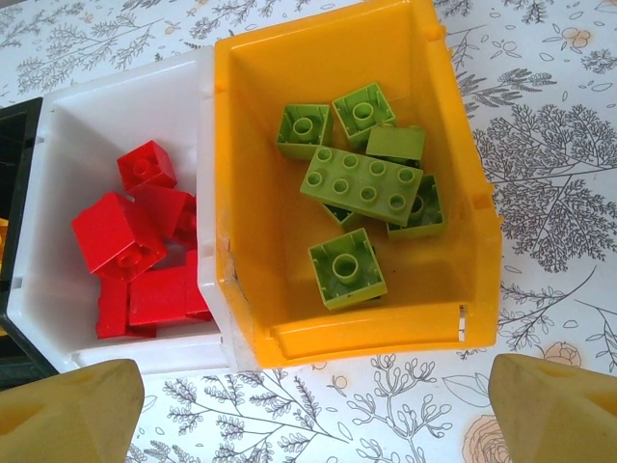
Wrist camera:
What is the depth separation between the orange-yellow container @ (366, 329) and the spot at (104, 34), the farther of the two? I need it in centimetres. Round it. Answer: approx. 18 centimetres
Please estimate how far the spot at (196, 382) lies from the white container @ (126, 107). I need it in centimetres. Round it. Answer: approx. 18 centimetres
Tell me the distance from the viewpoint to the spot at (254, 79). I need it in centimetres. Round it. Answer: approx. 22 centimetres
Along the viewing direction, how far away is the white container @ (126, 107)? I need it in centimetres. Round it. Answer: approx. 24 centimetres
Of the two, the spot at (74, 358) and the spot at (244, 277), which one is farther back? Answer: the spot at (74, 358)
